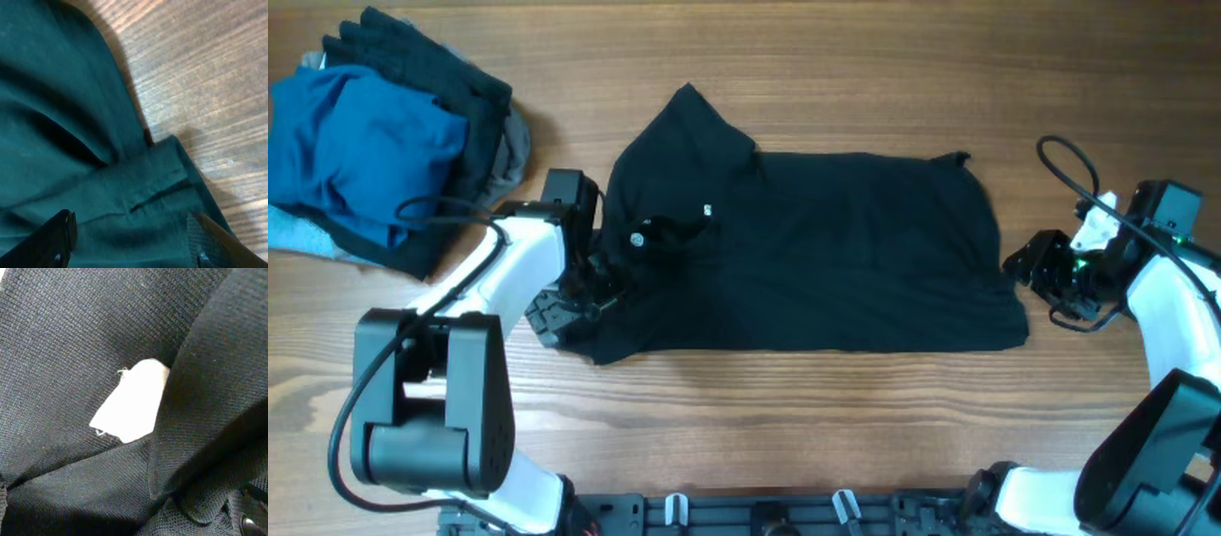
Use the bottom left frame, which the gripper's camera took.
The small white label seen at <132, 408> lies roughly 3.4 cm from the fingertips.
